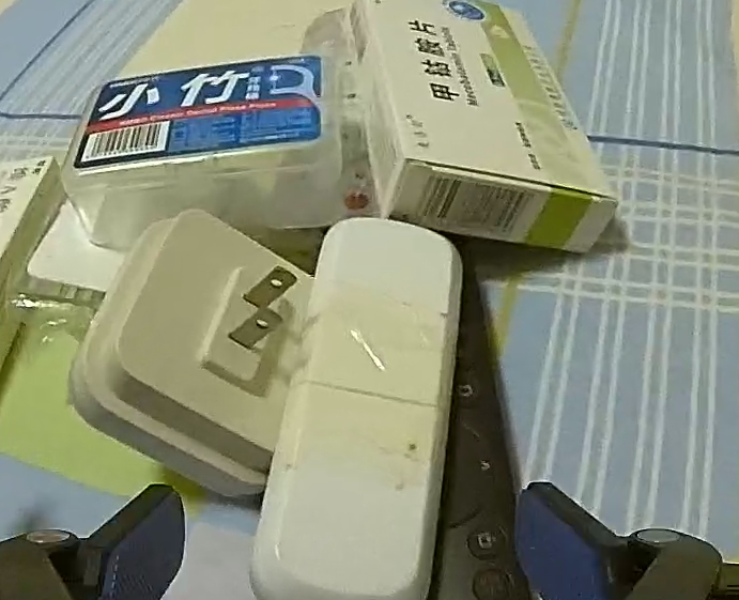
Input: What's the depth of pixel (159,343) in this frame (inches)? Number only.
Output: 7.5
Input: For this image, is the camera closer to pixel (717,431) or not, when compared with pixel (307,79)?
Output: Yes
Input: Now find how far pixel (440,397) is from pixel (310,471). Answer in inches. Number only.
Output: 1.5
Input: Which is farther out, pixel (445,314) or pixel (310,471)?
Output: pixel (445,314)
